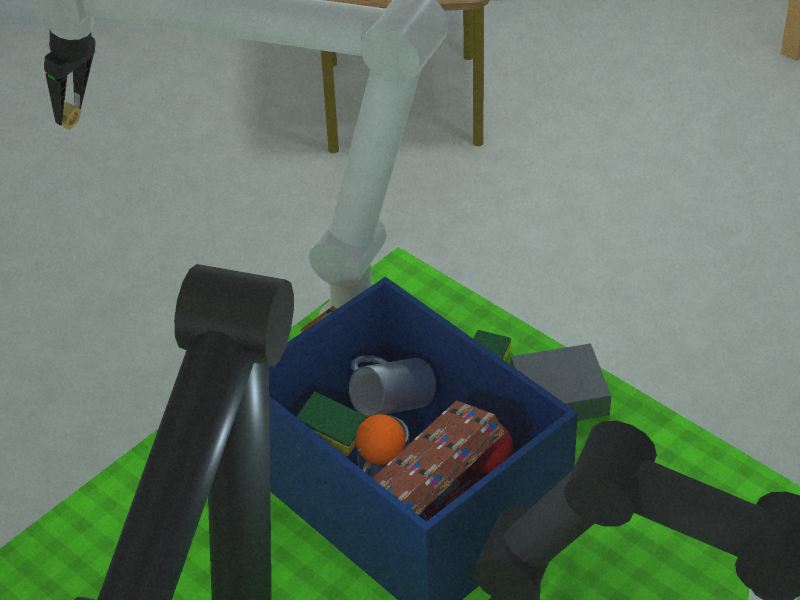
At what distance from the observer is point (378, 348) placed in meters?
2.711

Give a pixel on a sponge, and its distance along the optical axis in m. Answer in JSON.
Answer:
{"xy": [332, 422], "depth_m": 2.523}

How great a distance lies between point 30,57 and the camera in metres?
4.824

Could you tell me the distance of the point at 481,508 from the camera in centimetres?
236.7

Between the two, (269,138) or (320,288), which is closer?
(320,288)

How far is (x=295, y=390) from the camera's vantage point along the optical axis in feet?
8.551

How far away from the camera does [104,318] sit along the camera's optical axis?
4058 millimetres

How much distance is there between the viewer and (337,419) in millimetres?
2528

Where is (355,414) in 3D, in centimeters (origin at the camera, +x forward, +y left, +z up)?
(253.7, 6.6, -17.0)

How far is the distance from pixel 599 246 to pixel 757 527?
7.163 feet

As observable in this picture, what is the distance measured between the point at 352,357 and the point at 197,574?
41.6 centimetres

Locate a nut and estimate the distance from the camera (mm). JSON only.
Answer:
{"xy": [70, 116], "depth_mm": 2806}

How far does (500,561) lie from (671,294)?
1.936 meters

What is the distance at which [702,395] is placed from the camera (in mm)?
3823

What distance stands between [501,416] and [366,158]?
437 millimetres

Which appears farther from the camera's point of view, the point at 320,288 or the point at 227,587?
the point at 320,288

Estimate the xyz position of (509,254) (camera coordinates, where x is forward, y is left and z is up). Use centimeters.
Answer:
(417.6, -26.7, 11.1)

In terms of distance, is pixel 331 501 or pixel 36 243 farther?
pixel 36 243

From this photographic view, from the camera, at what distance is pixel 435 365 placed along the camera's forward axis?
2645mm
